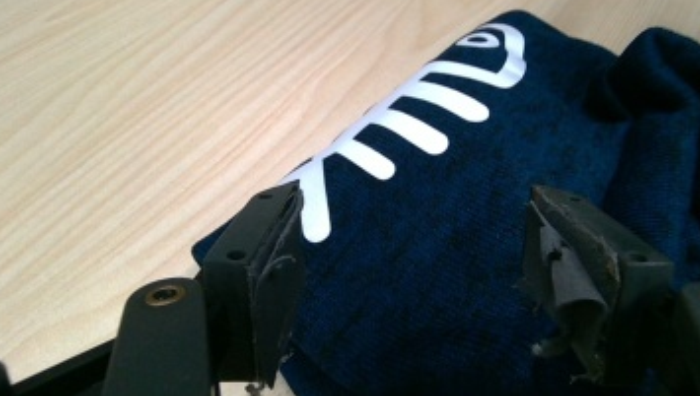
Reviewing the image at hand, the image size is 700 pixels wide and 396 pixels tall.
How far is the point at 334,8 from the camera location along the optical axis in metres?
0.276

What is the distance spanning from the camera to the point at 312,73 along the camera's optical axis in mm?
244

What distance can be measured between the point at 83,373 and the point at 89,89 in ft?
0.715

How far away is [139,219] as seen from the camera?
0.194 meters

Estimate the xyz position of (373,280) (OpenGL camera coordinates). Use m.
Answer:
(0.009, -0.029, -0.151)

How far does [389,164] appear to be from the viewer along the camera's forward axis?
0.172 m

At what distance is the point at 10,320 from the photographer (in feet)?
0.561

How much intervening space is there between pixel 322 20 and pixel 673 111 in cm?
19.7

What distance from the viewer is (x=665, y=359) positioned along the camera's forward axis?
0.063 m

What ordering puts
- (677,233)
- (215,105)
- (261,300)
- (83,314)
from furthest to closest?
(215,105) → (83,314) → (677,233) → (261,300)

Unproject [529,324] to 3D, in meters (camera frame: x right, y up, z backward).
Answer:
(0.058, -0.041, -0.135)

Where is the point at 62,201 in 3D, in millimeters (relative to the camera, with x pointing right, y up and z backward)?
(-128, -2, -199)

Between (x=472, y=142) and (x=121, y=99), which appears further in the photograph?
(x=121, y=99)

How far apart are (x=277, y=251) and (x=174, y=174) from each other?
143 millimetres

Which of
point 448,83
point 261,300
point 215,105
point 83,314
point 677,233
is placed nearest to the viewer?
point 261,300

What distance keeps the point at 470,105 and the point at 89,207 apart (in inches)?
6.89

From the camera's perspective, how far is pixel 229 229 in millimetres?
82

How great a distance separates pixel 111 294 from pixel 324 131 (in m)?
0.118

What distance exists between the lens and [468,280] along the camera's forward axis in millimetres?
146

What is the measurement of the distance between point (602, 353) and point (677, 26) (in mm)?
302

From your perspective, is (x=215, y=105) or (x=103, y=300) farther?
(x=215, y=105)

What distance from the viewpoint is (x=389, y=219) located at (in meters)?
0.160

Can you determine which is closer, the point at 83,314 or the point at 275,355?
the point at 275,355
